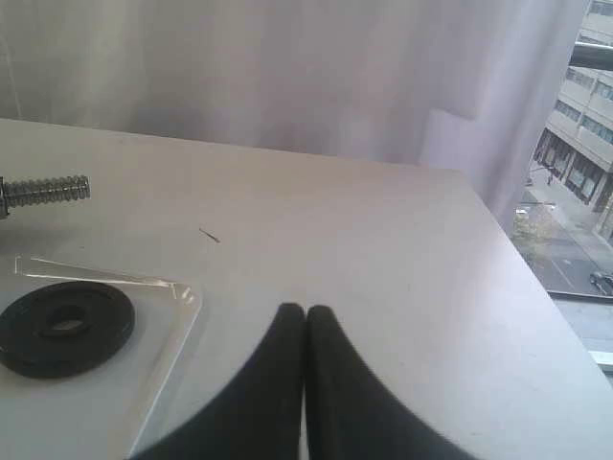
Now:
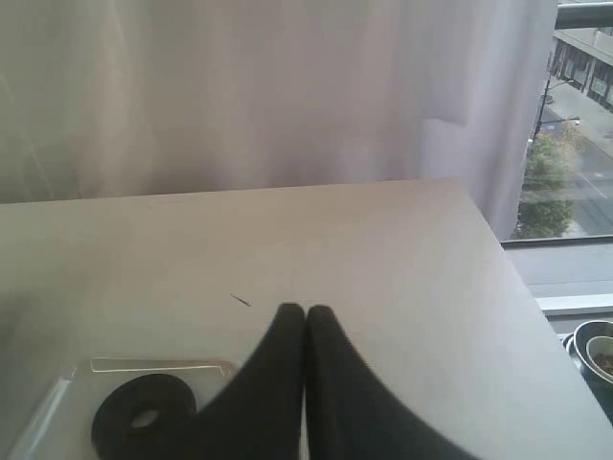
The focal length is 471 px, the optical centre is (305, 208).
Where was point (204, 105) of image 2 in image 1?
[207, 44]
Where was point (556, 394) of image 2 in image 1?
[561, 375]
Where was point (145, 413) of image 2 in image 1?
[69, 319]
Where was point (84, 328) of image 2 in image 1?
[19, 230]
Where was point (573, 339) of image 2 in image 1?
hidden
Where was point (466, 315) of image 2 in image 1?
[462, 288]
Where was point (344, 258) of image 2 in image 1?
[331, 217]
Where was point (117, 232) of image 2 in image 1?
[82, 155]
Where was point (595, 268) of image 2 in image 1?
[568, 328]
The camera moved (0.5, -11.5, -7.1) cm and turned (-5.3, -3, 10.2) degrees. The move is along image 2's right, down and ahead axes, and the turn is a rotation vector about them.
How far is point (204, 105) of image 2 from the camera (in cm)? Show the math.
Same point in image 1: (207, 44)
Lens distortion: small
Corrected for the turn = (207, 44) rotated by (5.3, 3, -10.2) degrees = (197, 14)
Shift in y = 14 - 105 = -91 px
Pixels from centre = 14 - 208 = -194 px
Depth = (focal length · move down - pixels from centre · move ahead) / shift = (471 · (-11.5) - (-194) · (-7.1)) / (-91) = (-5416.5 - 1377.4) / (-91) = -6793.9 / (-91) = 74.7 cm
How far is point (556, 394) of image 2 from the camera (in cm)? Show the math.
Same point in image 1: (561, 375)
Lens distortion: small
Corrected for the turn = (561, 375) rotated by (5.3, 3, -10.2) degrees = (609, 282)
Shift in y = 282 - 394 = -112 px
Pixels from centre = 282 - 208 = 74 px
Depth = (focal length · move down - pixels from centre · move ahead) / shift = (471 · (-11.5) - 74 · (-7.1)) / (-112) = (-5416.5 - (-525.4)) / (-112) = -4891.1 / (-112) = 43.7 cm
